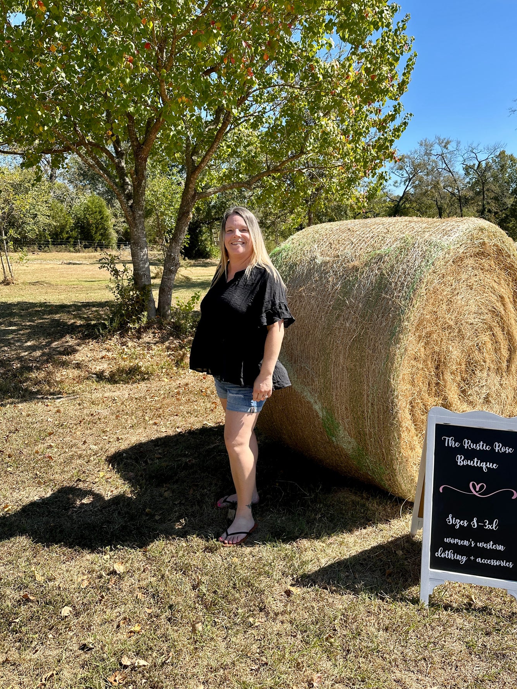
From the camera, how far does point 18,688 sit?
8.64 ft

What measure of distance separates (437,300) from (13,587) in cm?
360

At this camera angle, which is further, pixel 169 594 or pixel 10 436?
pixel 10 436

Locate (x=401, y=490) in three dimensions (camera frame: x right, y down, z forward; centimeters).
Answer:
(115, 118, 411)

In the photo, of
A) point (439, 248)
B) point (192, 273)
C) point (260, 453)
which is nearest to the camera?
point (439, 248)

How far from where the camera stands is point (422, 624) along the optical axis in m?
3.04

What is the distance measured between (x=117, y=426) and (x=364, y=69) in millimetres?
7230

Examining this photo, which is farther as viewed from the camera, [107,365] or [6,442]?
[107,365]

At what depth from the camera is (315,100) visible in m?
8.72

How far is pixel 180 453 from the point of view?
5.35m

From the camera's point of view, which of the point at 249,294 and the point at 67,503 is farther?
the point at 67,503

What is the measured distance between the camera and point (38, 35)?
6558mm

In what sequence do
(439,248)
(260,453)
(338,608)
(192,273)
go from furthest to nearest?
(192,273)
(260,453)
(439,248)
(338,608)

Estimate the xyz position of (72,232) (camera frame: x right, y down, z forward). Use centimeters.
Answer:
(-1339, -804, 3658)

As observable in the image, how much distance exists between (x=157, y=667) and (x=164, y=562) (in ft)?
2.88

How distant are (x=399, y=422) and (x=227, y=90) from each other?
5.52 meters

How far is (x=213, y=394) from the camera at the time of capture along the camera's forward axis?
23.7 feet

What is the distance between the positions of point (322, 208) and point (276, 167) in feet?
6.86

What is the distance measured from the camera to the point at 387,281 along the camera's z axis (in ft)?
12.5

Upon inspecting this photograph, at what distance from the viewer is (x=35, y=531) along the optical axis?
13.1 ft

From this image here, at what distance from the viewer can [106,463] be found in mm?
5179

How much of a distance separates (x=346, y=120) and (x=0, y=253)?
13.9 m

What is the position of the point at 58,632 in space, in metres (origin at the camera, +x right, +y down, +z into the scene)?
(-1.17, 1.68, 2.99)
